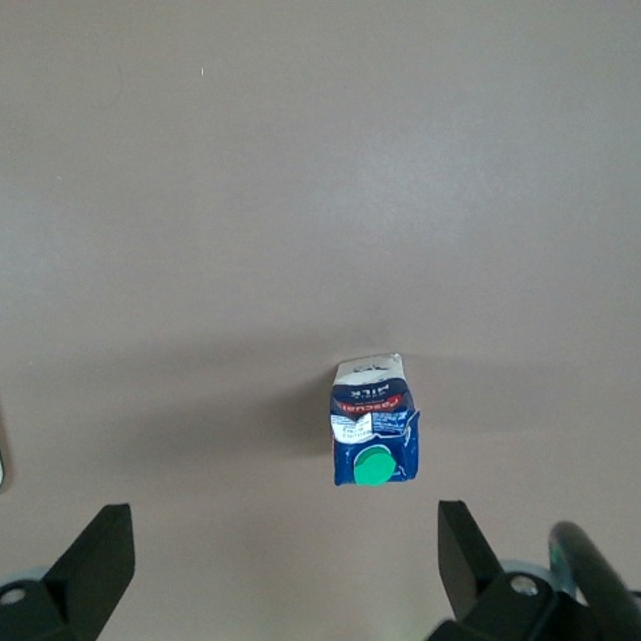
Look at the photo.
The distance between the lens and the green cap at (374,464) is 40.8 centimetres.
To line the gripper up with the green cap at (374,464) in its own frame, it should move 5.6 centimetres to the right and 8.0 centimetres down.
